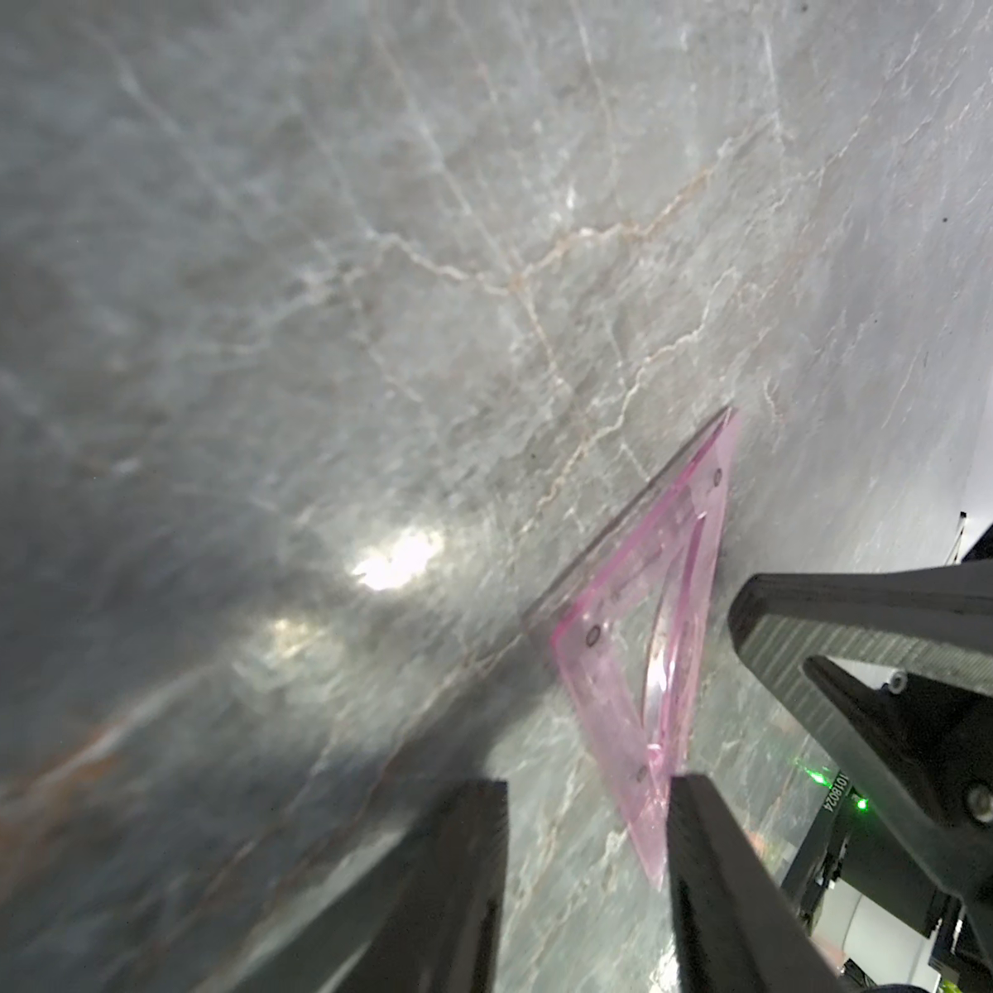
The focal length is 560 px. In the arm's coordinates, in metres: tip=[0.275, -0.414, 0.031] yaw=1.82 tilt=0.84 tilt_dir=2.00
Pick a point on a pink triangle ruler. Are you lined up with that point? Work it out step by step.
Pink triangle ruler: pixel (666, 549)
Spot straight below the gripper: (524, 764)
Gap right in the image ≈ 0.041 m
Gap up in the image ≈ 0.028 m
Image right, in the arm's axes = (cos(yaw), sin(yaw)) = (cos(1.82), sin(1.82)) = (-0.247, 0.969)
Image up, in the arm's axes = (-sin(yaw), cos(yaw)) = (-0.969, -0.247)
Move = gap right · image right + gap up · image up = 0.041 · (-0.247, 0.969) + 0.028 · (-0.969, -0.247) = (-0.037, 0.033) m
Goal = tip + move = (0.275, -0.414) + (-0.037, 0.033) = (0.238, -0.381) m
Length of the move = √((-0.037)² + 0.033²) = 0.050 m
Lined up (within 0.02 m)? 0.050 ≥ 0.02, so no
